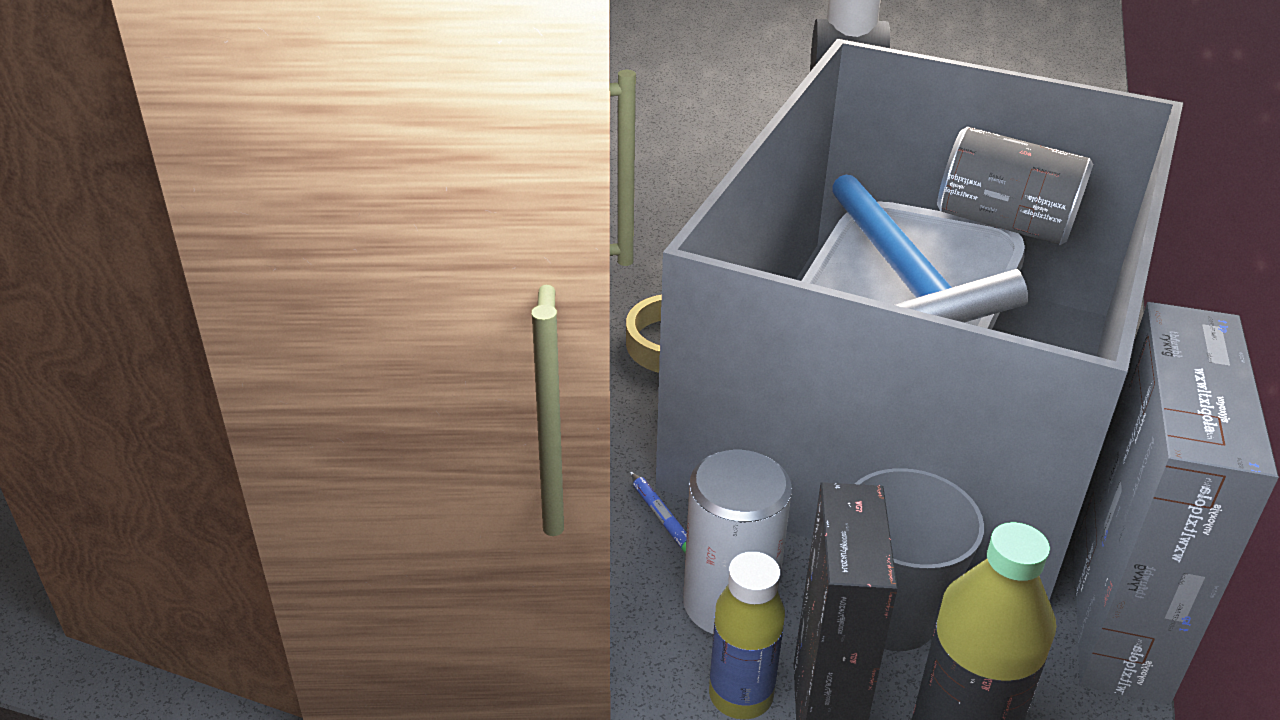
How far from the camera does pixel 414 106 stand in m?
0.488

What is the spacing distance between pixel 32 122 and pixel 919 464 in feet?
1.861

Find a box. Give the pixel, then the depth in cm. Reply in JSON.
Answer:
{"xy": [845, 604], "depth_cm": 64.1}

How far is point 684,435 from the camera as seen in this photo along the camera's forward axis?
2.903 ft

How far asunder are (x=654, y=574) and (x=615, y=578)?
0.029m

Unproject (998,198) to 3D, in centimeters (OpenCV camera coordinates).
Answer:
(29.4, -13.2, 96.9)

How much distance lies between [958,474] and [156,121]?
0.545 meters

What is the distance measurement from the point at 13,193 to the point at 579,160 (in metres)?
0.275

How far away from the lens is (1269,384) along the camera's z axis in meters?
2.327

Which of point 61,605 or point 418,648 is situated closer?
point 418,648

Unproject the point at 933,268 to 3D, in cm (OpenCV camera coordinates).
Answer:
(22.1, -6.9, 88.9)

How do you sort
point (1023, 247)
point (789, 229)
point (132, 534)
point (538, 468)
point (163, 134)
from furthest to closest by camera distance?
point (789, 229) → point (1023, 247) → point (132, 534) → point (538, 468) → point (163, 134)

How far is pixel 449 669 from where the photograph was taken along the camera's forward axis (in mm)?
715

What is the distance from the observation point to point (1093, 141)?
1031 millimetres

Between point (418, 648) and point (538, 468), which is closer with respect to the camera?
point (538, 468)

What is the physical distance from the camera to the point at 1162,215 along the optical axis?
283.3cm

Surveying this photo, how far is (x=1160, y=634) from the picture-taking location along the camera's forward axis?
742mm

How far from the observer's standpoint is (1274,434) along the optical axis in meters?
2.209
